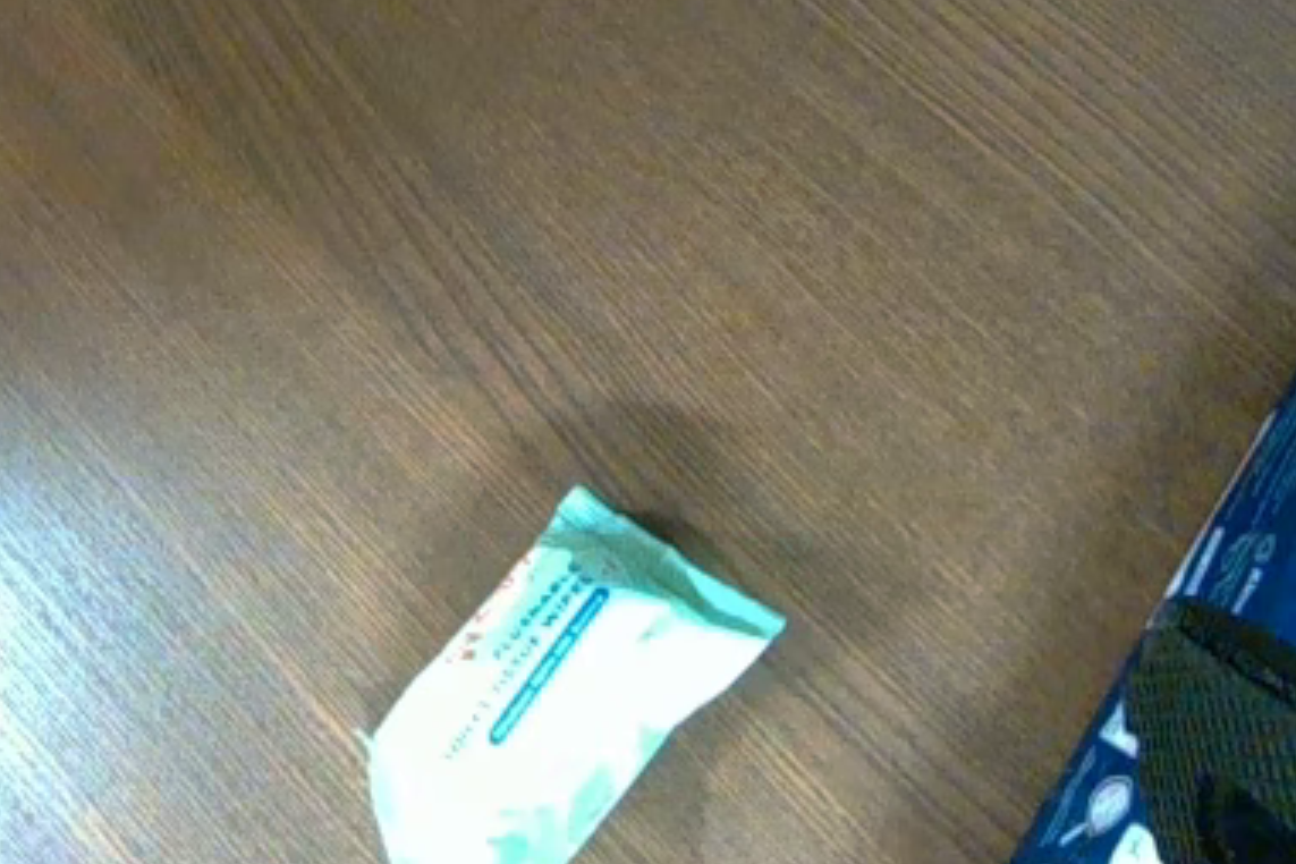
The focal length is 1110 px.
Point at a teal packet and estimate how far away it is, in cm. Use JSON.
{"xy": [607, 641], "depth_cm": 28.9}
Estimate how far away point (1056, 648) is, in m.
0.32
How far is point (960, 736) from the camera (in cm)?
31.6
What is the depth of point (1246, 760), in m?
0.07
